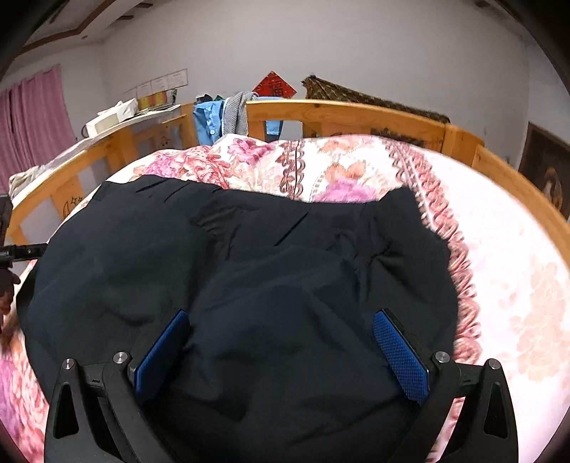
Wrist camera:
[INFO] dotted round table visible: No
